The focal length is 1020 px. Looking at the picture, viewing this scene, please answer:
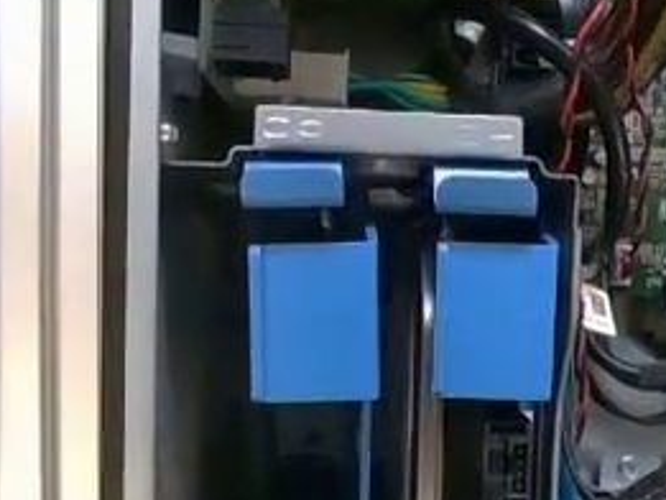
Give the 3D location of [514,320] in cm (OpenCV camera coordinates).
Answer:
(3.0, 1.2, 16.6)

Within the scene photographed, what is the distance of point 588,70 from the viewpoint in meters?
0.229

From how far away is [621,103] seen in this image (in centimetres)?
24.6

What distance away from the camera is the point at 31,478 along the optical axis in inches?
12.26

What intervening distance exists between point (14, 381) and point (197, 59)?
0.168 metres

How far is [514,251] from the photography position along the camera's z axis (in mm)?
166

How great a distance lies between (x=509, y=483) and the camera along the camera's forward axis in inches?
6.72

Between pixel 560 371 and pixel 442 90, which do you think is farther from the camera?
pixel 442 90

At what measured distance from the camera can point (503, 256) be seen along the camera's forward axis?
0.166 m

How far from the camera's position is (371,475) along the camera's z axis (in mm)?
200

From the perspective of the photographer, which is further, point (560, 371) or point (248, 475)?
point (248, 475)

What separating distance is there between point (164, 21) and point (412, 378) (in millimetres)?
73

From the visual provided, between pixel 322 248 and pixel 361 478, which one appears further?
pixel 361 478

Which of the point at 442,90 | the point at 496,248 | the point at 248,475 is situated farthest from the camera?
the point at 248,475

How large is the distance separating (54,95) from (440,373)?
0.192 m

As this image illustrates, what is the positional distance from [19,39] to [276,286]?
0.607 feet

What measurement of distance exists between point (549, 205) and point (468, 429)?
1.61 inches

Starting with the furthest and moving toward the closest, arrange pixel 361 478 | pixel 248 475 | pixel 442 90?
pixel 248 475, pixel 442 90, pixel 361 478

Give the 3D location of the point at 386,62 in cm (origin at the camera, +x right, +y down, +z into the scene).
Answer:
(1.6, -5.4, 30.0)

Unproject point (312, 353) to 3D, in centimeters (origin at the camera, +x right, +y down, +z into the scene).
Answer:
(-0.3, 1.7, 16.6)

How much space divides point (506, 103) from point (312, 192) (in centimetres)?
10.0

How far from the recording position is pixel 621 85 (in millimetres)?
246

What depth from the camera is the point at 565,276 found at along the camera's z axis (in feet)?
0.556
